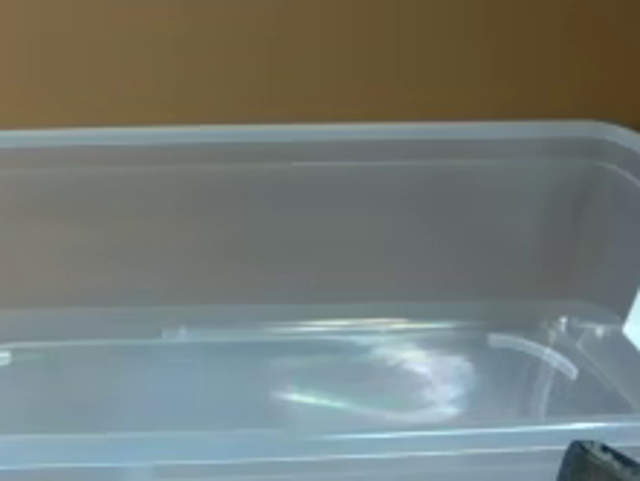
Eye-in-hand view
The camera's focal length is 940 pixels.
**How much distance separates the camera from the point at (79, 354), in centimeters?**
around 39.7 centimeters

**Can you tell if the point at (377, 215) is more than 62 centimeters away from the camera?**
no

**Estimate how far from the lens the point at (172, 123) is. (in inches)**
around 24.7 inches

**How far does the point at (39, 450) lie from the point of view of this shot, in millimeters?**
around 223 millimeters

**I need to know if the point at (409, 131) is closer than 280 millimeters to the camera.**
no

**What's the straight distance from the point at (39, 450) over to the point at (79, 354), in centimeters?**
around 17.7 centimeters

